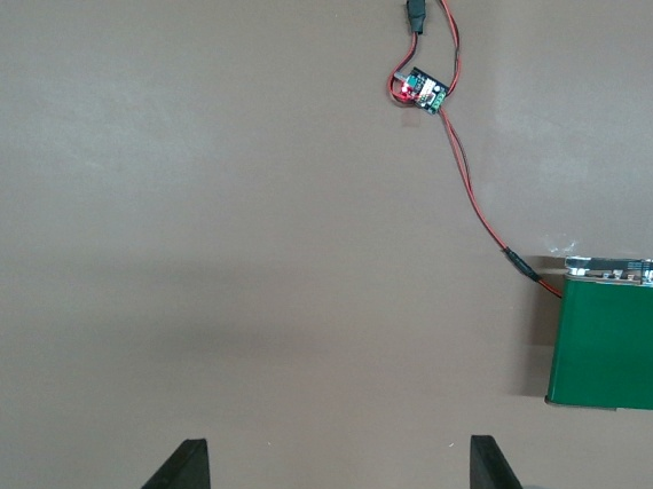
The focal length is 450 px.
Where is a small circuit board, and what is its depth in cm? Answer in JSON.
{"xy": [421, 88], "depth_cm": 51.9}
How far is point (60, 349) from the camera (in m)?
0.589
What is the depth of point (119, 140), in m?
0.541
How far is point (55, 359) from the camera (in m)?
0.592
